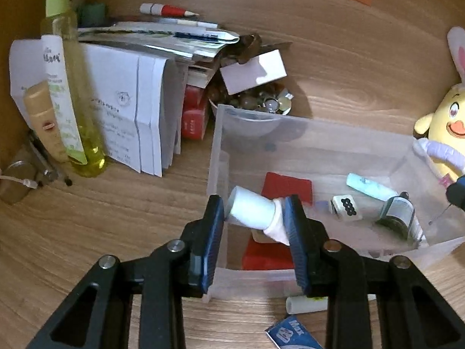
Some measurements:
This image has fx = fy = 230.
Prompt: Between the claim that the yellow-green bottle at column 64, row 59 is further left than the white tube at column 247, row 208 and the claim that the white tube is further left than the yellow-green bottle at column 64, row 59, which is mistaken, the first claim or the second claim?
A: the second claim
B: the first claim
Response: A

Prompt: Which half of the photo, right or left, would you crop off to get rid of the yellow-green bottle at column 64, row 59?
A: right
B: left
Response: B

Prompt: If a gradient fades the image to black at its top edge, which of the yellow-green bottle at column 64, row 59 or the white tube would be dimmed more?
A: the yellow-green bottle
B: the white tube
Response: A

